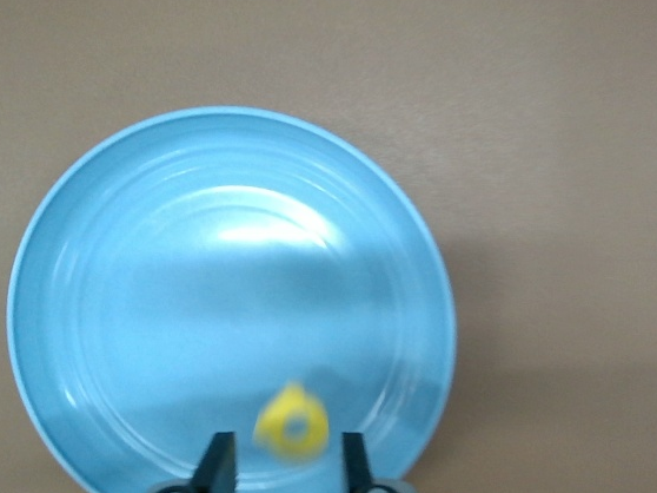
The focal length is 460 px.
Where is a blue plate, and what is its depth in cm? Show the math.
Position in the image: (148, 293)
Edge pixels: (19, 248), (446, 398)
Size in pixels = √((446 − 19)² + (398 − 248)²) = 453 px
Real size ≈ 19.8 cm
Depth = focal length × real size / size in pixels = 460 × 19.8 / 453 = 20.1 cm
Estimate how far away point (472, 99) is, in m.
0.21
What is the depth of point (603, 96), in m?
0.21
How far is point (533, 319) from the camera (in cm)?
22.1
